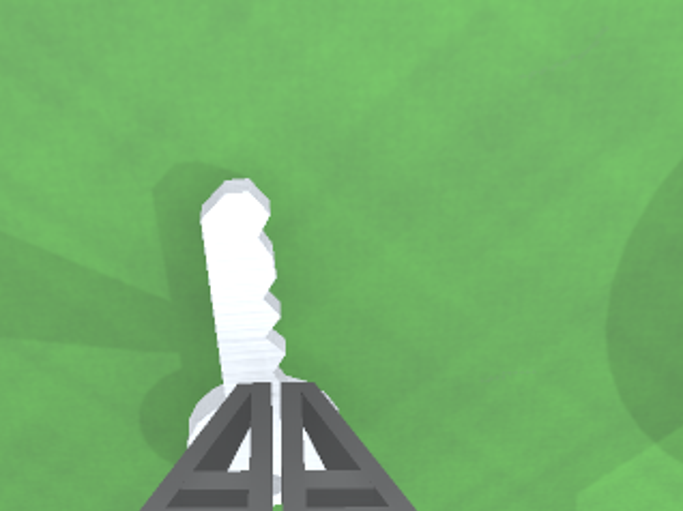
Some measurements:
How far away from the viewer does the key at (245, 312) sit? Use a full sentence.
The scene depth at the key at (245, 312) is 10.9 centimeters.
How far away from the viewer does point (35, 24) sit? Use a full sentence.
The scene depth at point (35, 24) is 9.0 centimeters.
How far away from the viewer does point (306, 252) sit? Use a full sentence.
The scene depth at point (306, 252) is 10.9 centimeters.
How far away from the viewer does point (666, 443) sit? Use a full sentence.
The scene depth at point (666, 443) is 13.2 centimeters.
